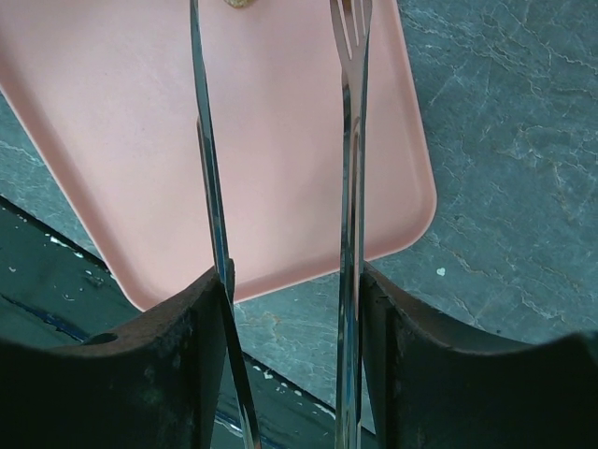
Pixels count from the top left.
Operator: left or right of the gripper, the pink tray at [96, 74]? Format: JSON
Robot: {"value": "left"}
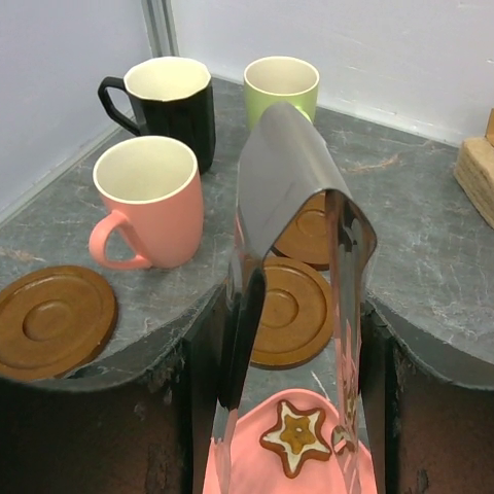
Operator: left or right of the gripper, the pale green mug at [276, 79]? Format: JSON
Robot: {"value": "left"}
